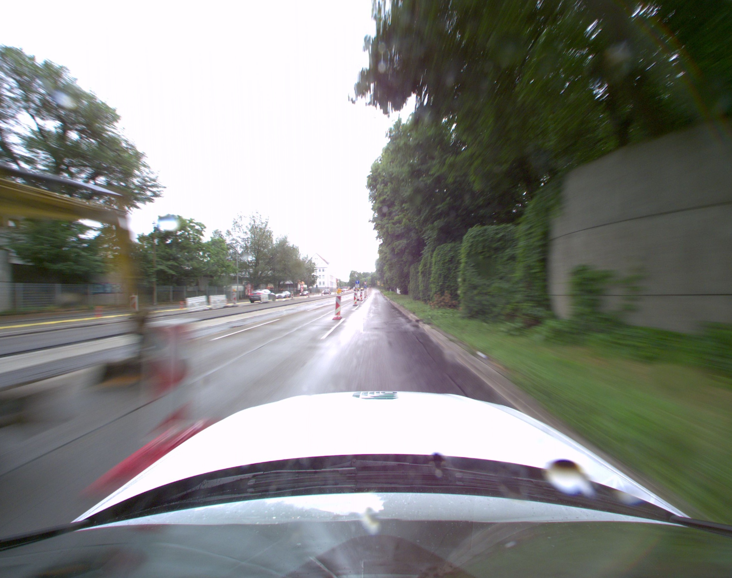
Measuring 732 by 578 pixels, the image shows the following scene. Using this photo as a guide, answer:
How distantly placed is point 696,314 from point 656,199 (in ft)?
7.13

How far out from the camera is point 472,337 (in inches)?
270

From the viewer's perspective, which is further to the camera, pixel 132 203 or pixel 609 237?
pixel 609 237

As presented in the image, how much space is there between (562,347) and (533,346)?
0.51 meters

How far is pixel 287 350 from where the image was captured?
6931 millimetres

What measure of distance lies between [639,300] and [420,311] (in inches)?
389

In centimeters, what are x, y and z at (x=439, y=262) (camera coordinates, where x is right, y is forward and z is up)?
(457, 1818, 167)

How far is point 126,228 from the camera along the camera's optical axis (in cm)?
424

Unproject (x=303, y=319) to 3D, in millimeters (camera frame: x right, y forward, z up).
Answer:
(-3511, 14212, -1648)

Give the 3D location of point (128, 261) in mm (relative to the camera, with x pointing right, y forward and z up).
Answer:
(-3829, 4318, 401)

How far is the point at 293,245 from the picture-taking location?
67.2 meters

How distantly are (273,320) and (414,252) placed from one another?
67.6ft

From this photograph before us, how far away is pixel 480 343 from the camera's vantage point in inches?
237

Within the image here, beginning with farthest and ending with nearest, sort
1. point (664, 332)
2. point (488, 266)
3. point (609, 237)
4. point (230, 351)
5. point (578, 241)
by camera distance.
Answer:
point (488, 266), point (578, 241), point (609, 237), point (664, 332), point (230, 351)

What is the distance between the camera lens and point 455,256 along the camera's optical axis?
17671mm

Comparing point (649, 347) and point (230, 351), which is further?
point (649, 347)

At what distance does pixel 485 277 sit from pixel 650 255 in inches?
302

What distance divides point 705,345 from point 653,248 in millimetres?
2026

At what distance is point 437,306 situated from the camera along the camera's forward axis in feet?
58.5

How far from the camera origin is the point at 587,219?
20.5ft

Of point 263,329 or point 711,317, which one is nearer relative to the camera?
point 711,317

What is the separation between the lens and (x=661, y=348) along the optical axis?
449 centimetres

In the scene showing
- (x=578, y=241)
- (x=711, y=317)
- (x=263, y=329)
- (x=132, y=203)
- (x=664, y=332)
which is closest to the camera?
(x=132, y=203)
